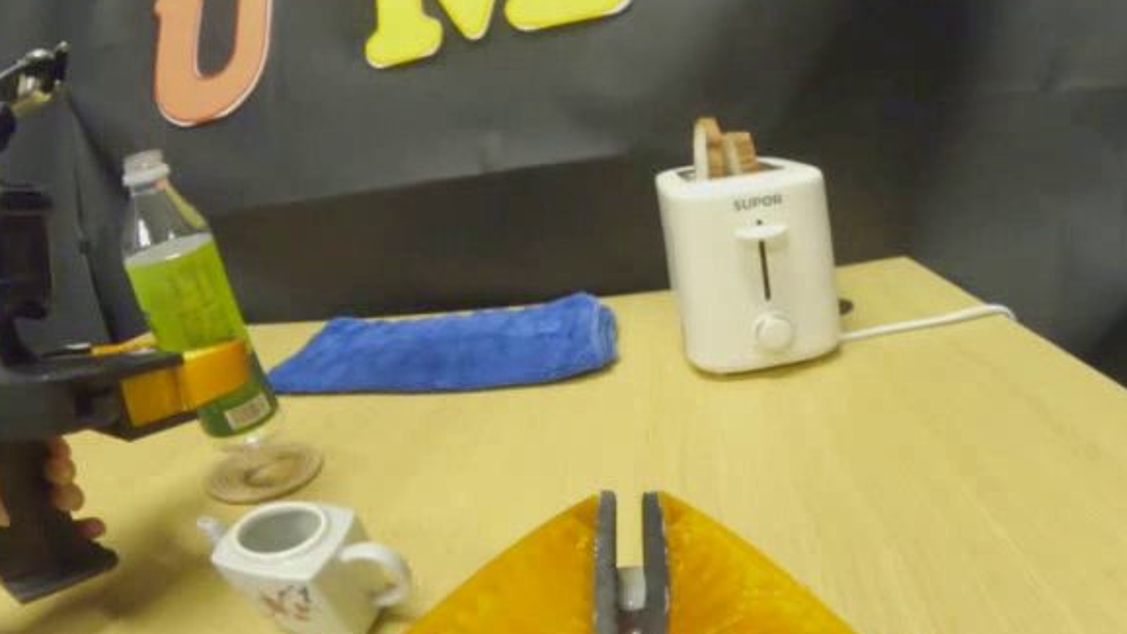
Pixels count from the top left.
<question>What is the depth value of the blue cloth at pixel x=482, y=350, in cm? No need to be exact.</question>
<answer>Around 56 centimetres</answer>
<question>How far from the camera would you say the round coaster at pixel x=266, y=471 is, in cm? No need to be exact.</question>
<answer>Around 35 centimetres</answer>
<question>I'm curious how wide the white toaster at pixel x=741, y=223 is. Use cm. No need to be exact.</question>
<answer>Around 12 centimetres</answer>
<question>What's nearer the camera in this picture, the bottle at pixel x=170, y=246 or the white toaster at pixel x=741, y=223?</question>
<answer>The bottle</answer>
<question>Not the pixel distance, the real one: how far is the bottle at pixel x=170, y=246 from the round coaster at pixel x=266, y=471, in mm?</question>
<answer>Around 197 millimetres</answer>
